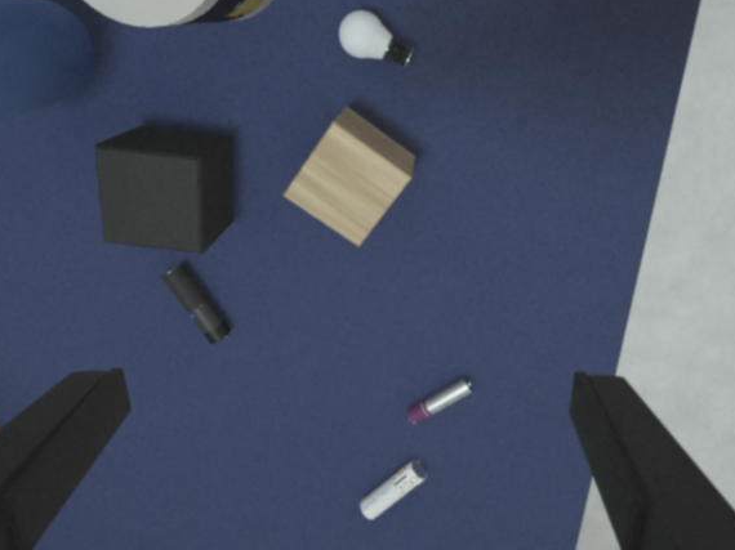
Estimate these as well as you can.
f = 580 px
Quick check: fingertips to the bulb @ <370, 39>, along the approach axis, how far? About 207 mm, forward only.
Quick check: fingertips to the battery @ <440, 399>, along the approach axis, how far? About 217 mm, forward only.
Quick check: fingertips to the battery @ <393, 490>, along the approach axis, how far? About 214 mm, forward only.
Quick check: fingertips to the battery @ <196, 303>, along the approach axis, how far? About 217 mm, forward only.
